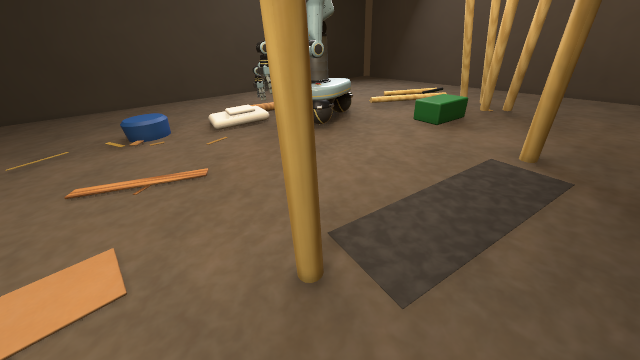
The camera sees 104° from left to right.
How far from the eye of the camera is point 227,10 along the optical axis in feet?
9.193

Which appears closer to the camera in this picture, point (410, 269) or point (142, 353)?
point (142, 353)

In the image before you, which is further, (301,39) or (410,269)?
(410,269)

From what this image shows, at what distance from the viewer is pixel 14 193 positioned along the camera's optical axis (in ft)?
3.629

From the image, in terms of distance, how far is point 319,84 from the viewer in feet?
5.649

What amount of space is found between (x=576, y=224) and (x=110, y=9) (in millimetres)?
3590

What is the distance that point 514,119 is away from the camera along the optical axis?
1657mm

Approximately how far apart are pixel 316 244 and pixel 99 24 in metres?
3.146

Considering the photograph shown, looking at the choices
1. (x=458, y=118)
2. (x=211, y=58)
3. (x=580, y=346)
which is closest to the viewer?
(x=580, y=346)

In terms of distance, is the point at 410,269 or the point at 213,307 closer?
the point at 213,307

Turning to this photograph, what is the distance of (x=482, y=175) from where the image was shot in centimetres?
102.1

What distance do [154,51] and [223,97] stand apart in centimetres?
77.6

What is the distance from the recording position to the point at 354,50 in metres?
3.824

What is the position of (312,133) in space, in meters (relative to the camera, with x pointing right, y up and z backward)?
(-0.013, 0.084, -0.449)

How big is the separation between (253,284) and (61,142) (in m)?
2.052

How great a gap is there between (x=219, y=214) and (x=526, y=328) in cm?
87.3

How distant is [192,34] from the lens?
2.723 metres

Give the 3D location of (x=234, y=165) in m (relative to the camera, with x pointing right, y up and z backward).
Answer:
(-0.426, 0.072, -1.245)

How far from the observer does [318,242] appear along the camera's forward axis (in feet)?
1.855

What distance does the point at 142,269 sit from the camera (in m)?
0.677

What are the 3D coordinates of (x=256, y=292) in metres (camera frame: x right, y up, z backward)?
(-0.151, -0.268, -0.595)

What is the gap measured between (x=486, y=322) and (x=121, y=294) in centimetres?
81.9

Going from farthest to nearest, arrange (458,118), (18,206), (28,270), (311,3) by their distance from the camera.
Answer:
(458,118) > (311,3) > (18,206) > (28,270)
